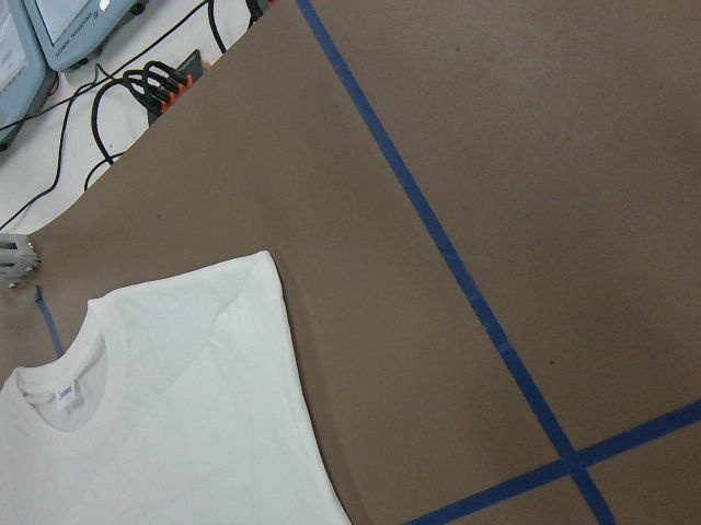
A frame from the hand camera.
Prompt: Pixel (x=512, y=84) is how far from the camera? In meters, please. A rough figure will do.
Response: About 0.33 m.

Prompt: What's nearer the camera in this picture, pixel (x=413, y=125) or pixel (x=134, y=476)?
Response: Pixel (x=413, y=125).

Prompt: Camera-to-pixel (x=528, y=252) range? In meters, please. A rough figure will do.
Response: About 0.32 m.

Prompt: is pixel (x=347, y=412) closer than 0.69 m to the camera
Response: Yes.

